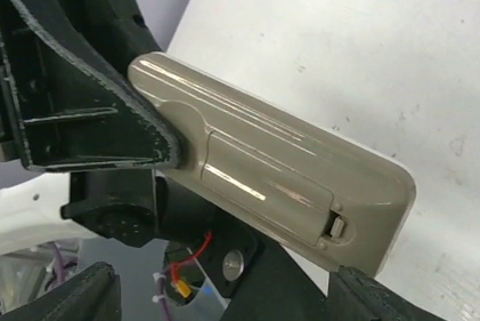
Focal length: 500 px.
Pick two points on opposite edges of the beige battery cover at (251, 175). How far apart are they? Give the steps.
Physical size ≈ 4.5 cm
Endpoints: (233, 214), (282, 111)
Size in pixels = √((282 − 233)² + (214 − 111)²) = 114 px
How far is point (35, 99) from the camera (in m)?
0.226
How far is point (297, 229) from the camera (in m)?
0.182
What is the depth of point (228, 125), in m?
0.188
